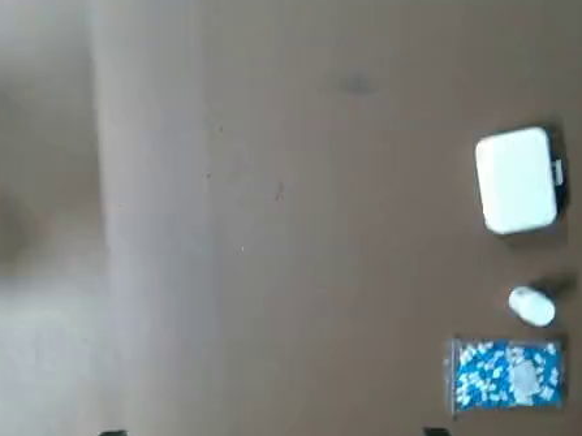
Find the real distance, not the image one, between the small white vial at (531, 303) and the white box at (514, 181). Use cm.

13.9 centimetres

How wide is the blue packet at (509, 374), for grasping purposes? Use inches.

roughly 3.4 inches

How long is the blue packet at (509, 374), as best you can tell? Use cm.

My estimate is 14.4 centimetres.

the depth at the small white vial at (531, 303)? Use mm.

It's about 568 millimetres away.

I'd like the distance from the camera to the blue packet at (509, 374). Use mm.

I'd estimate 615 millimetres.

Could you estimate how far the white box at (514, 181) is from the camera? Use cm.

Estimated at 55.4 centimetres.

